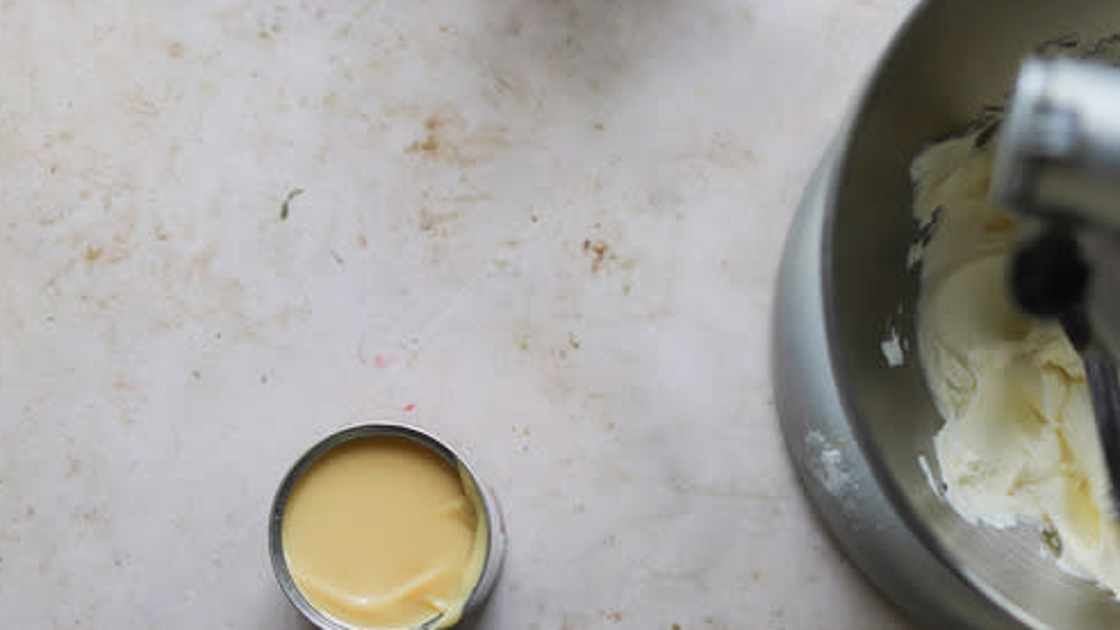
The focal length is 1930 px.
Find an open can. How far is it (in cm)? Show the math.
Pixel: (476, 558)
Edges: (272, 508), (501, 558)
Apparent size = √((501 - 272)² + (558 - 508)²) = 234 px
Actual size ≈ 7.6 cm
Distance from the camera = focal length · actual size / apparent size = 1930 · 7.6 / 234 = 62.7 cm
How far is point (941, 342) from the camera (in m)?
0.615
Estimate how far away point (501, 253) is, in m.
0.678
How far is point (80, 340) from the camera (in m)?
0.672
